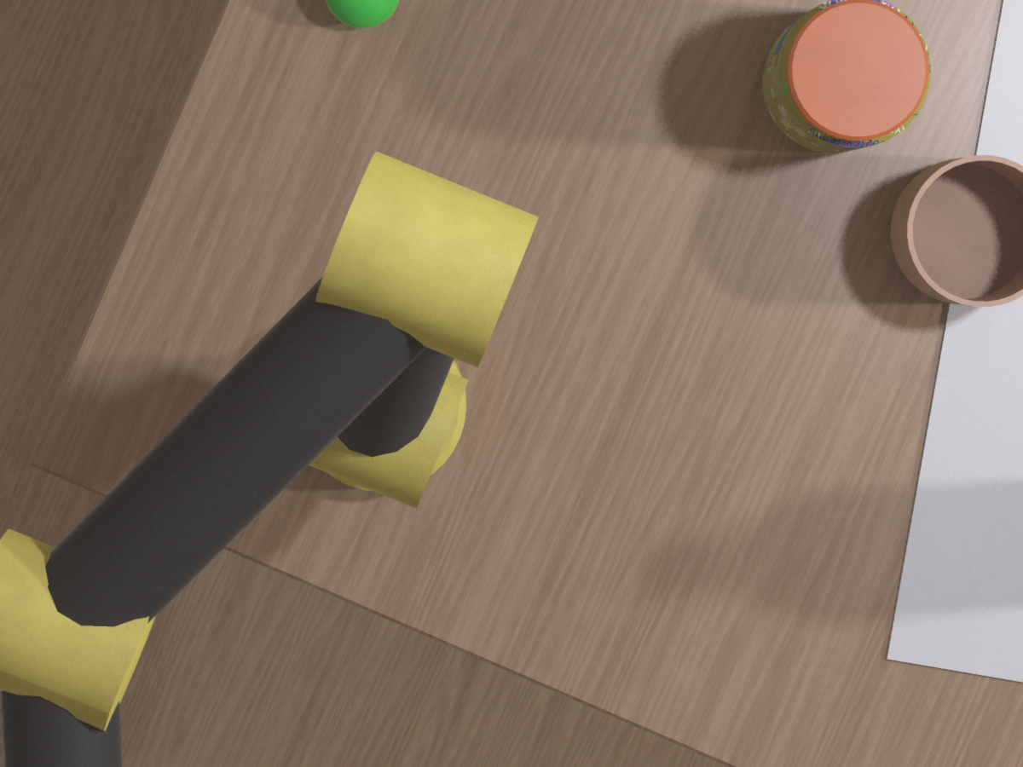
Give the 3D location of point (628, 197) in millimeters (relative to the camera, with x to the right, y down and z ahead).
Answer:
(66, -105, 1998)

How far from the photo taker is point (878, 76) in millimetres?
1848

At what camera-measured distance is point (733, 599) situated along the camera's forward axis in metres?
2.01

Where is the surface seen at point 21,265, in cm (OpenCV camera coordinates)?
(-37.9, -9.1, 273.3)

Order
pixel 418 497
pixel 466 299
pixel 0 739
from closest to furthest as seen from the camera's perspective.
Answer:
pixel 466 299
pixel 418 497
pixel 0 739

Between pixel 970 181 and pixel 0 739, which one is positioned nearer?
pixel 970 181

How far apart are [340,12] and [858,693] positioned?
0.48m

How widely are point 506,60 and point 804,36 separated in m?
0.21

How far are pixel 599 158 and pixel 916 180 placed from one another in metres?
0.18

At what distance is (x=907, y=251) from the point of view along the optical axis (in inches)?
75.86

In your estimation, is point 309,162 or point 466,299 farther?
point 309,162

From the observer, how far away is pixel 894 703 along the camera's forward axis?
6.595 ft

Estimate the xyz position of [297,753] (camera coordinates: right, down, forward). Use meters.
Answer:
(-0.166, 0.289, 2.749)

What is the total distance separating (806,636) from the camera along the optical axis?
79.07 inches

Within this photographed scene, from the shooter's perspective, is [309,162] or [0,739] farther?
[0,739]

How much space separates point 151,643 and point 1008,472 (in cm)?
94.4

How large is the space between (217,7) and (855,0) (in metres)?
0.97

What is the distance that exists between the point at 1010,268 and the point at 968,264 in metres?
0.02

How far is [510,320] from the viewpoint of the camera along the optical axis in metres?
2.00

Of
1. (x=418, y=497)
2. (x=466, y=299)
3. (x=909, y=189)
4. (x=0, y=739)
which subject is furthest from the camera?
(x=0, y=739)

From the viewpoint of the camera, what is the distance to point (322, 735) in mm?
2749

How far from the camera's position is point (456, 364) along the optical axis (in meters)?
1.99

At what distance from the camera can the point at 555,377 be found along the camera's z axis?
6.568ft
